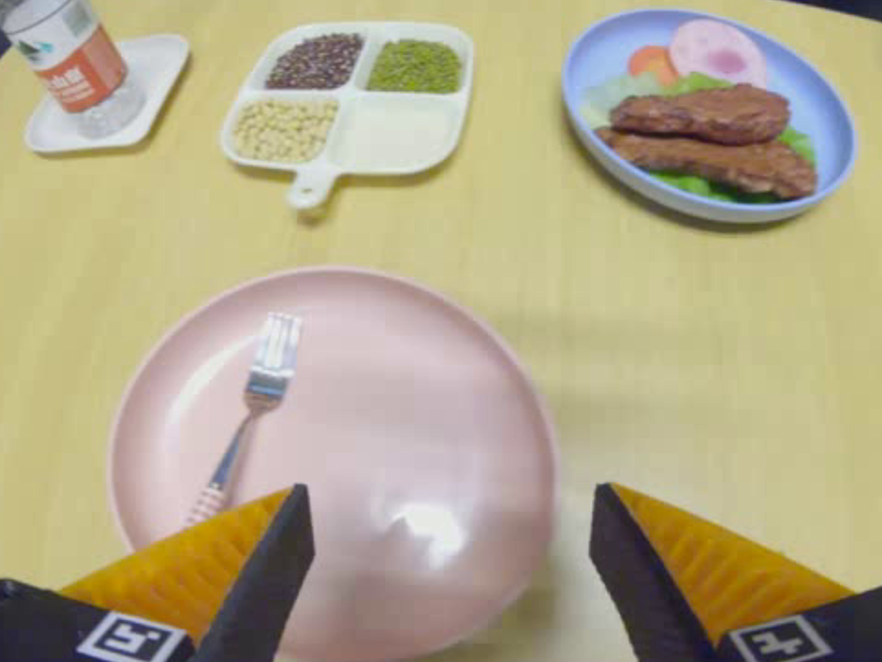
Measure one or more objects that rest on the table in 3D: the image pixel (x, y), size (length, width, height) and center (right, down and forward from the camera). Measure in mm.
white divided dish: [382, 134], [193, 149, 19], [-58, -158, 368] mm

